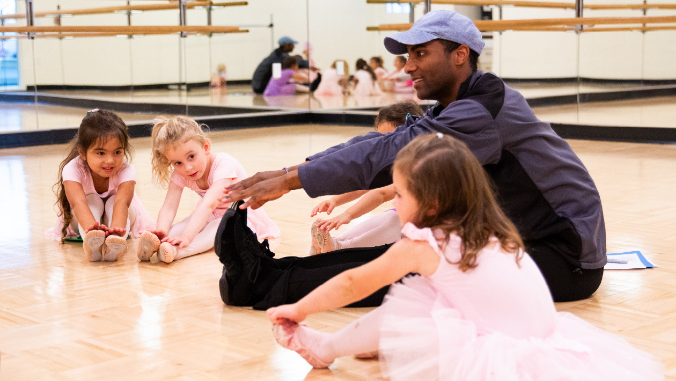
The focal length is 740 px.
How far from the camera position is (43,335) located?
1709 millimetres

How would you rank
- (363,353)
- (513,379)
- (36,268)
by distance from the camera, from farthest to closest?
(36,268), (363,353), (513,379)

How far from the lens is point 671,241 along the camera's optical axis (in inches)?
101

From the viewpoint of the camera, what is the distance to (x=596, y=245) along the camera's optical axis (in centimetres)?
183

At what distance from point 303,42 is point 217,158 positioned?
18.0 ft

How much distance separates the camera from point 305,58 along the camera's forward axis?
7996 millimetres

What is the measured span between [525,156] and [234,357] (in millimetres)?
831

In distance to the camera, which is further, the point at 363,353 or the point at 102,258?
the point at 102,258

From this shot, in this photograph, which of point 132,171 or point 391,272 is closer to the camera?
point 391,272

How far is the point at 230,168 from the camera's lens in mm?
2600

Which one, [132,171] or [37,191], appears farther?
[37,191]

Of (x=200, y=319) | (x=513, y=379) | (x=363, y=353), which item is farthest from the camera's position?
(x=200, y=319)

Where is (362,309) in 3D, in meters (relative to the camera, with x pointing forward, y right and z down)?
(1.90, 0.06, 0.31)

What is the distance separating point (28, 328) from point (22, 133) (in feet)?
14.3

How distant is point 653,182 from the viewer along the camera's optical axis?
12.3 ft

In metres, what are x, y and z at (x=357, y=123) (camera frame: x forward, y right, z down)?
(7.30, 0.19, -0.66)

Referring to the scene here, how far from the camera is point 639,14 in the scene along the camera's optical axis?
22.4 ft

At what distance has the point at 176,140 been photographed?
250 cm

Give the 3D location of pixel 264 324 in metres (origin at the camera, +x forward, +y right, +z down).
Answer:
(1.79, -0.18, 0.32)

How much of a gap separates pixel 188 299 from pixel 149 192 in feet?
5.95

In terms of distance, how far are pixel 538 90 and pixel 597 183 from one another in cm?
424

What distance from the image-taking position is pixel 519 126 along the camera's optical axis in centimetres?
175

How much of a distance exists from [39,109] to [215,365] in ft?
16.3
